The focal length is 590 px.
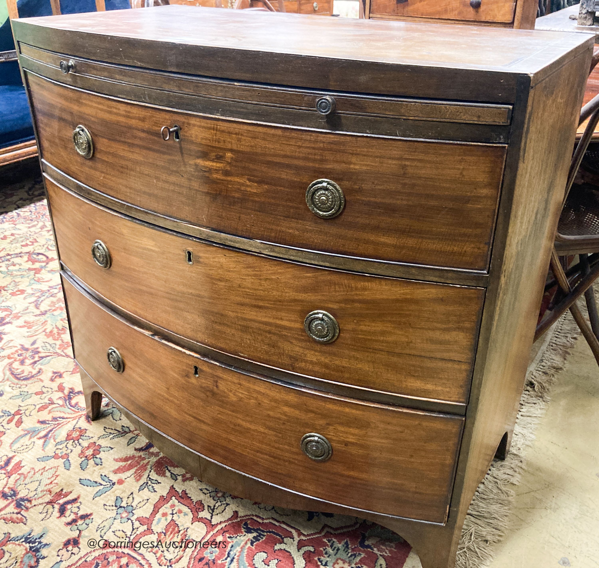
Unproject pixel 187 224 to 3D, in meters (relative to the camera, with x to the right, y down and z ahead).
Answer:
(-0.21, -0.11, 1.08)

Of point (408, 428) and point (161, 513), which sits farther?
point (161, 513)

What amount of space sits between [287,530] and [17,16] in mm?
3252

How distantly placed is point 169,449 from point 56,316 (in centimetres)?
110

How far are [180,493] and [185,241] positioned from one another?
719 mm

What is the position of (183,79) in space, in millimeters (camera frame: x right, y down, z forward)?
(-190, -335, 964)

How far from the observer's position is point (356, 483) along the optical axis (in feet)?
3.71

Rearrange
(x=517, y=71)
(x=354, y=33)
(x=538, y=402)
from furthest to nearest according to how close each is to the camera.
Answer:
(x=538, y=402)
(x=354, y=33)
(x=517, y=71)

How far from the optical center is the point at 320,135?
34.7 inches

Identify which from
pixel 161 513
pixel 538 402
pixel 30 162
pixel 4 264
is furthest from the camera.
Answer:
pixel 30 162

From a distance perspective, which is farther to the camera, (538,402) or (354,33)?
(538,402)

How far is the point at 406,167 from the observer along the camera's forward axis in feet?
2.80

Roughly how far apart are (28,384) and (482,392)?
1.47 m

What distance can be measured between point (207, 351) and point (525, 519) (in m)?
0.89

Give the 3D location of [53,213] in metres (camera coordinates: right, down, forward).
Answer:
(-0.61, -0.17, 1.45)

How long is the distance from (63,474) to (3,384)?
1.66 ft

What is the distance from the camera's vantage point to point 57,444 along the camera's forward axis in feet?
5.35

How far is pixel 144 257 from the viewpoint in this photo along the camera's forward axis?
119cm

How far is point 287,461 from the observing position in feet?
3.87

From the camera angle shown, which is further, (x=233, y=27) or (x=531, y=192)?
(x=233, y=27)

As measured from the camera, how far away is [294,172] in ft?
3.04

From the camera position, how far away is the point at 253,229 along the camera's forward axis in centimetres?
101

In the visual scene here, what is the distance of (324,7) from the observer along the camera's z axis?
5.09 m
